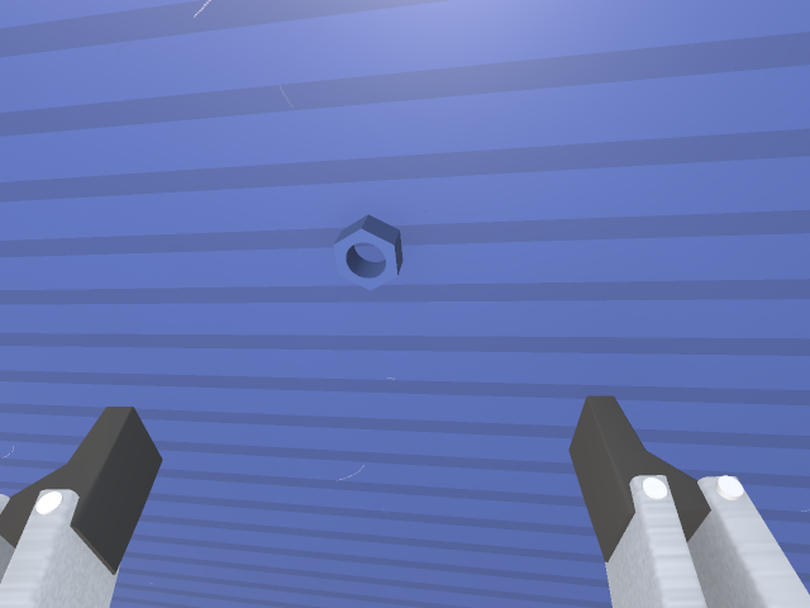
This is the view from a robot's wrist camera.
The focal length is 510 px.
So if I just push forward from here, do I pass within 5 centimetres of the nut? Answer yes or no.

Yes.

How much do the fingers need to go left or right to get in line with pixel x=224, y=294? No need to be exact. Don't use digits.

Four centimetres left.

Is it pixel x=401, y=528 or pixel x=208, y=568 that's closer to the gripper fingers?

Pixel x=401, y=528.

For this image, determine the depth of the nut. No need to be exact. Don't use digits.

Fourteen centimetres.

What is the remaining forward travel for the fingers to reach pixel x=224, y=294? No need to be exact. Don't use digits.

Five centimetres.

